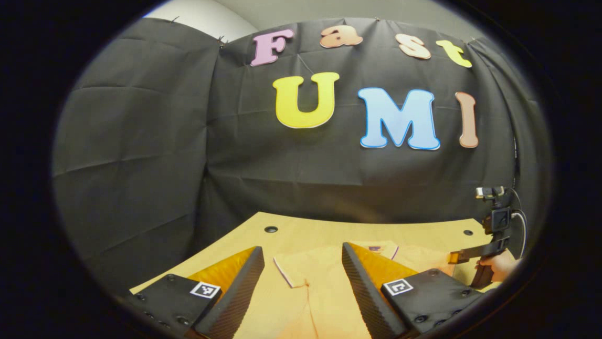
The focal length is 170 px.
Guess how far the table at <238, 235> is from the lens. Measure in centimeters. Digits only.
67.5

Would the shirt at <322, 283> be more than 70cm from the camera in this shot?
Nope

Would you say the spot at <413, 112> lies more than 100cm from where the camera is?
Nope

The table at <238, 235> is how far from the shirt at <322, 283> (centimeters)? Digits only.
45.4

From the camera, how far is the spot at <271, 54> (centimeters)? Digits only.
75.2

